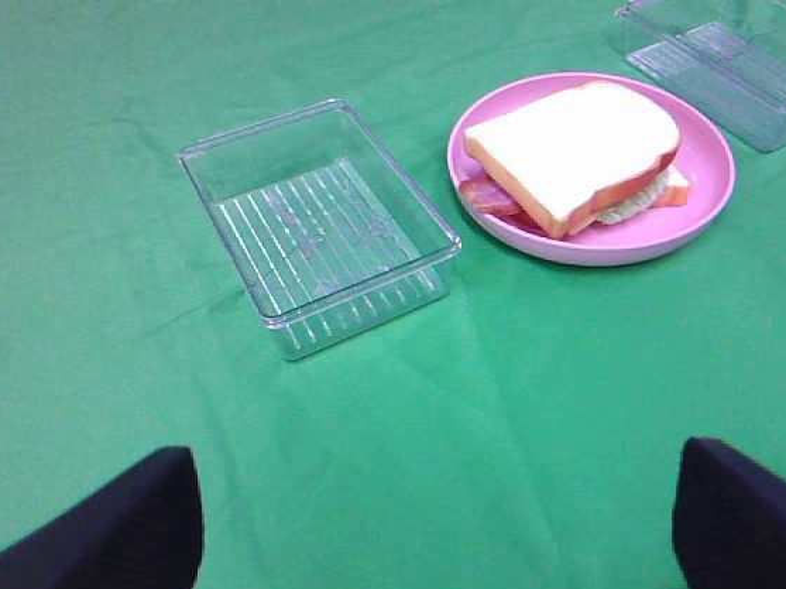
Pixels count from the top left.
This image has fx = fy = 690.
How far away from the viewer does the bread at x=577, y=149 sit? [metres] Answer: 0.500 m
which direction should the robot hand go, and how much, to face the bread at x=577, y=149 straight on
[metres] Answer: right 0.107 m, then up 0.001 m
